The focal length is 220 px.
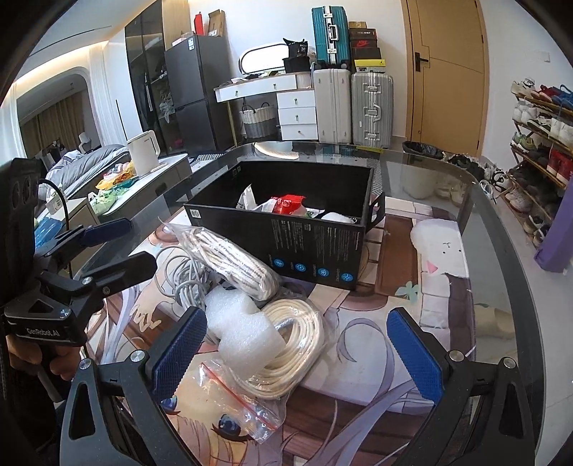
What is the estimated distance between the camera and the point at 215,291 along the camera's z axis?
17.8cm

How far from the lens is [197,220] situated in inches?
8.24

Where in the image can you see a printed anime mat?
(394, 358)

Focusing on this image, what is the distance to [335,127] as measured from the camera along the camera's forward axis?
5.508 feet

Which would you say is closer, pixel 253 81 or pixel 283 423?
pixel 283 423

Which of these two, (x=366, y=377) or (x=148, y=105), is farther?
(x=148, y=105)

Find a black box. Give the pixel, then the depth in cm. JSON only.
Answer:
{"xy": [322, 244], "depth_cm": 17.2}

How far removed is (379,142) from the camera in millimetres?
1625

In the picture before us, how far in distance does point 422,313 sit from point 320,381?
0.356ft

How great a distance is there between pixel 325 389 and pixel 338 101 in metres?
1.925

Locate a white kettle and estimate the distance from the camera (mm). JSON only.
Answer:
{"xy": [143, 151], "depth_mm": 860}

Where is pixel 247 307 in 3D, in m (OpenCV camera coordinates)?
(-0.035, 0.042, 0.151)

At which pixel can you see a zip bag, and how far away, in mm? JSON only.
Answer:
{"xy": [287, 358], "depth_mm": 137}

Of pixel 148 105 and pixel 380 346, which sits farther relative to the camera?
pixel 148 105

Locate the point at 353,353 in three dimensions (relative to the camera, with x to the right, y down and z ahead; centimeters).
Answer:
(4.4, 8.2, 15.3)

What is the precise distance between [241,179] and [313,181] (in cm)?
10.0

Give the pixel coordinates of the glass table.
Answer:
(494,222)

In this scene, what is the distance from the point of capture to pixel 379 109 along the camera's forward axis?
4.666ft

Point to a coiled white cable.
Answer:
[183, 276]

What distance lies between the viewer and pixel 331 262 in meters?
0.183

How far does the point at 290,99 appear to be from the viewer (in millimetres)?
1617

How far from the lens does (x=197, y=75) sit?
4.990 ft

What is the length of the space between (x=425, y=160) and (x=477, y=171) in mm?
1412
